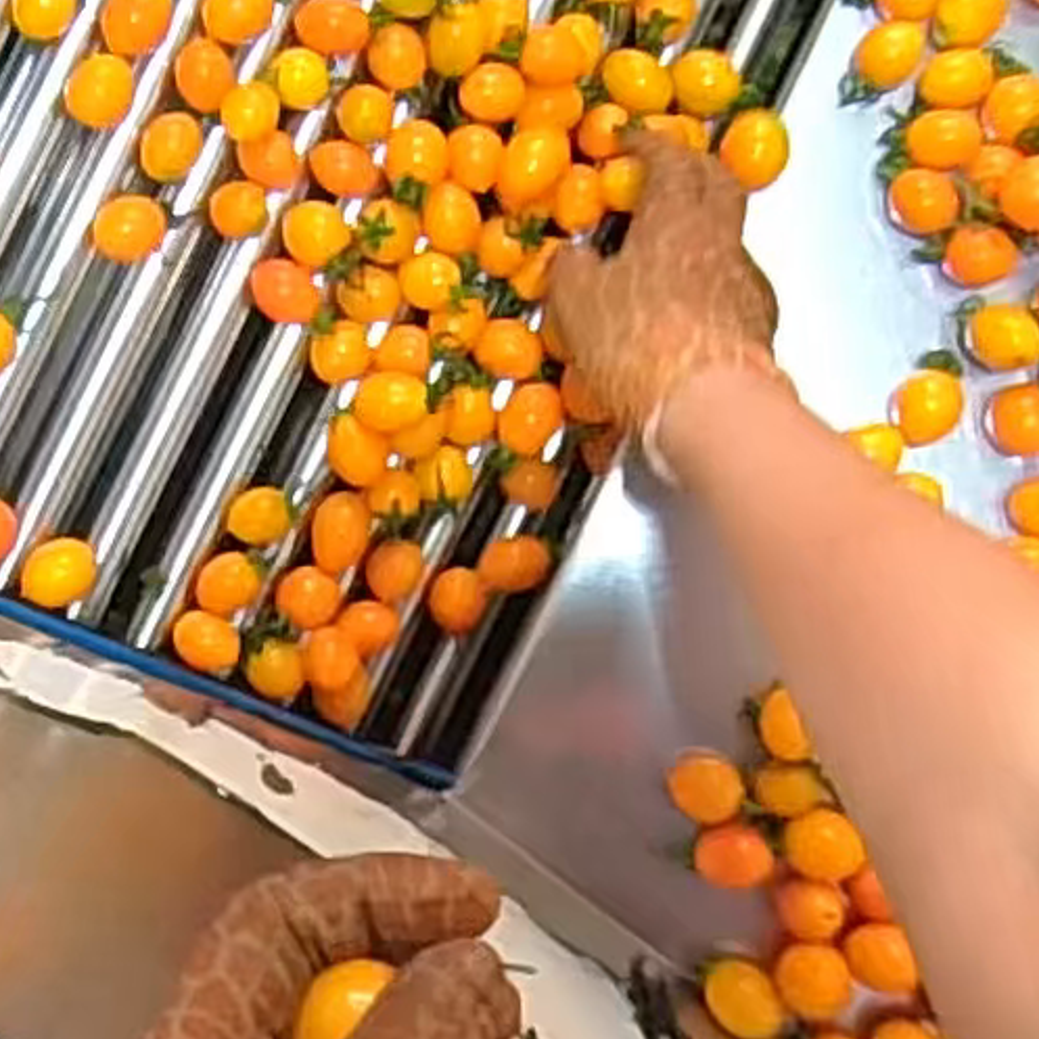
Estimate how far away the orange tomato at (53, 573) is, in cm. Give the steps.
Edge pixels: (19, 573), (97, 573)
Actual span ≈ 3.0 cm
Apparent span = 97 − 19 = 78 px
Focal length ≈ 1420 px
Distance = focal length × actual span ÷ apparent span = 1420 × 3.0 ÷ 78 = 54.6 cm
